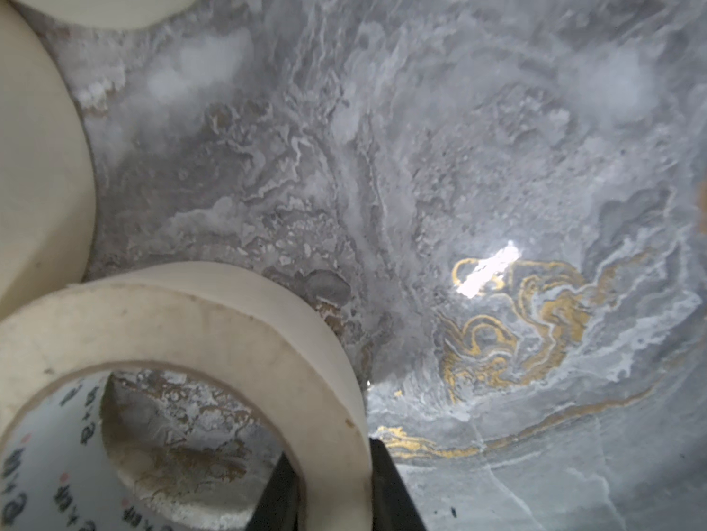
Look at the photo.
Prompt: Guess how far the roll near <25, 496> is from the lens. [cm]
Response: 9.1 centimetres

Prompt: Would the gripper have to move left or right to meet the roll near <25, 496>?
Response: Left

